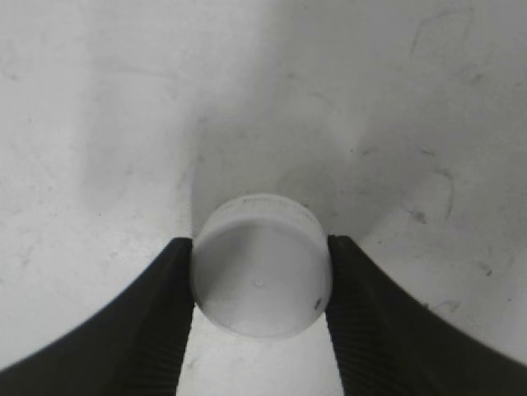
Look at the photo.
Query: Set the gripper width for the white cap seen at (260, 266): how wide is it? Answer in mm.
Result: 37 mm
Query: What's the distance from my viewpoint to the white cap seen at (260, 266)? Answer in mm.
Result: 107 mm
